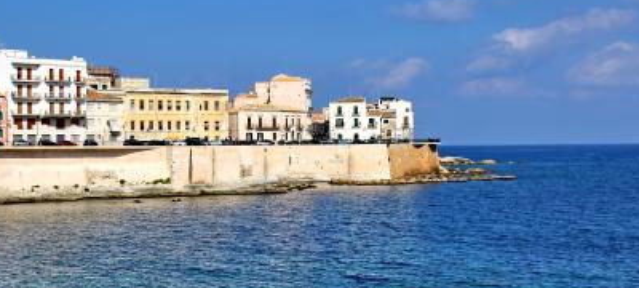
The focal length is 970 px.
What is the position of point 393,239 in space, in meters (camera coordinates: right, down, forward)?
(4.34, 5.57, 57.45)

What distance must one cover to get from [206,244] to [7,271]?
1278cm

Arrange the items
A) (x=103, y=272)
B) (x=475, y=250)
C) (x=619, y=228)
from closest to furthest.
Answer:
(x=103, y=272) < (x=475, y=250) < (x=619, y=228)

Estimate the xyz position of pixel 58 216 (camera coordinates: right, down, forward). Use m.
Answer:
(-18.55, 5.17, 68.32)

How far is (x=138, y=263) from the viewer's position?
46865 millimetres

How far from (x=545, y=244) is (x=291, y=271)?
1848 cm

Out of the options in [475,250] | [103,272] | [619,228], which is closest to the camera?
[103,272]

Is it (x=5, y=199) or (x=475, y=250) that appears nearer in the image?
(x=475, y=250)

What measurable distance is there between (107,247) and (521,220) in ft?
106

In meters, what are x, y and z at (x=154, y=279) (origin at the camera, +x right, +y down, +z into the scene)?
(-7.26, 5.93, 42.48)

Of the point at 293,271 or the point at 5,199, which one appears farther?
the point at 5,199

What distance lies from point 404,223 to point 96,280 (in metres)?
29.4

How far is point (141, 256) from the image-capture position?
48856mm

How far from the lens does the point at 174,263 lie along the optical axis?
4703 centimetres

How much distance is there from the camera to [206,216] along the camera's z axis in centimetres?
6934

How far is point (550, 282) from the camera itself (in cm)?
4280

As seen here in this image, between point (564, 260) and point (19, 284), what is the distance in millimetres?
26799

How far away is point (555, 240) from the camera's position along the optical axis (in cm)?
5876

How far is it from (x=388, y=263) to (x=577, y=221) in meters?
27.9

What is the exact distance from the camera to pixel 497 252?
52.9 meters

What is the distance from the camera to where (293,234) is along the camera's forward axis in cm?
5915

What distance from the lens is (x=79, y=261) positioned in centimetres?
4714

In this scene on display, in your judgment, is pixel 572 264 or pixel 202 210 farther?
pixel 202 210
